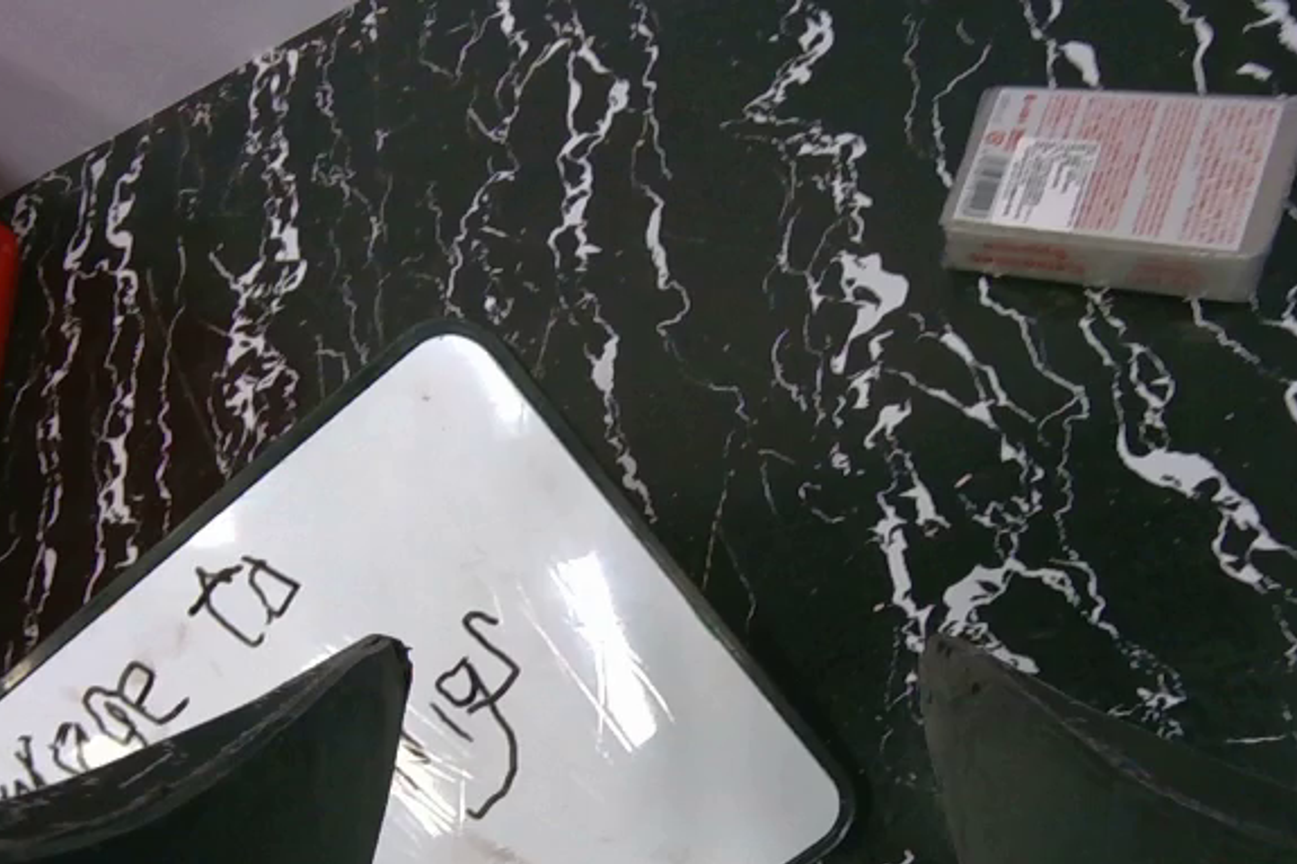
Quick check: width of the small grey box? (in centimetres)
It measures about 7.3 centimetres.

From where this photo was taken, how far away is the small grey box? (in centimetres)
About 31.9 centimetres.

